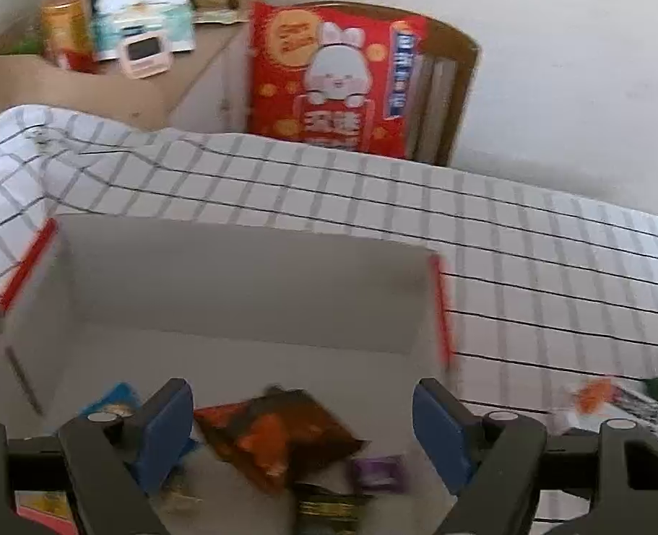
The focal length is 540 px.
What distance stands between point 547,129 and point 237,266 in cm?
106.4

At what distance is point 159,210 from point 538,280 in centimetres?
38.5

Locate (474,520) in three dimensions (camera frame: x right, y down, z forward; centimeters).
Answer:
(2.0, 3.4, 6.6)

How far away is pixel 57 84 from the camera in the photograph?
602 millimetres

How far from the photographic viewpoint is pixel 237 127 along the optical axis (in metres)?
1.02

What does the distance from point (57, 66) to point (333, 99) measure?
566 mm

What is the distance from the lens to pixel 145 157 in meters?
0.58

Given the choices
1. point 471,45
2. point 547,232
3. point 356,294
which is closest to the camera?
point 356,294

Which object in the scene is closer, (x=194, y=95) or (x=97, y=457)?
(x=97, y=457)

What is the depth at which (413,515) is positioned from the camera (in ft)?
1.04

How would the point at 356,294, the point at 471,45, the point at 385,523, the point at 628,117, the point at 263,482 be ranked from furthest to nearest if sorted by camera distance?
1. the point at 628,117
2. the point at 471,45
3. the point at 356,294
4. the point at 385,523
5. the point at 263,482

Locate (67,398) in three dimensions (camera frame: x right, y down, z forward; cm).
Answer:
(-19.1, 9.7, 35.6)

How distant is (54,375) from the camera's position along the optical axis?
355 mm

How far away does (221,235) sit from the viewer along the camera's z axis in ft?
1.17

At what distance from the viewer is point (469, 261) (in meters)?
0.51

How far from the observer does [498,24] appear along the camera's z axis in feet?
3.45

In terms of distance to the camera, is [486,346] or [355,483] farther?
[486,346]

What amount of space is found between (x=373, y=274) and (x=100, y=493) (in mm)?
307

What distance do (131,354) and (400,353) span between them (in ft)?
0.69

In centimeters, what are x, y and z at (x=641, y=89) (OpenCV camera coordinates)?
(74.9, -42.0, 108.5)

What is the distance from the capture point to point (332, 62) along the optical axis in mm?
1003

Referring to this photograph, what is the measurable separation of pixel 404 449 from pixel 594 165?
114.2 centimetres

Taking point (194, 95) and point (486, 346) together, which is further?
point (194, 95)
